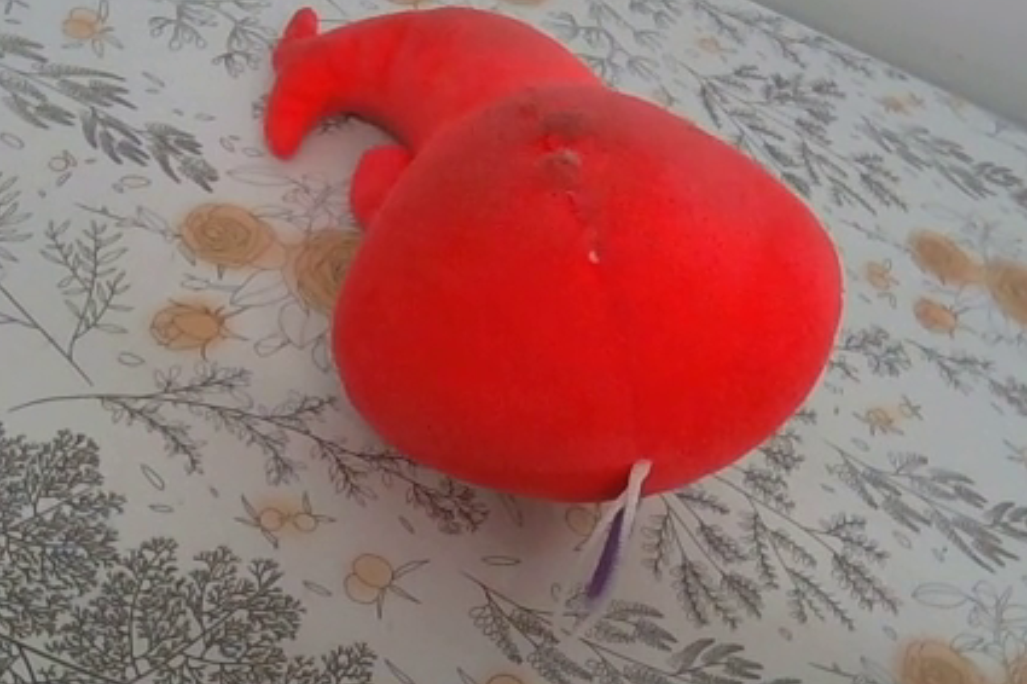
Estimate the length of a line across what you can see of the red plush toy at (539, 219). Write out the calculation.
Real size ≈ 10.4 cm
Endpoints: (379, 433), (632, 97)
Apparent size = √((632 − 379)² + (433 − 97)²) = 421 px
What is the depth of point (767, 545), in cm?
29.7
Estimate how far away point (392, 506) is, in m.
0.269
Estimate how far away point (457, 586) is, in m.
0.261
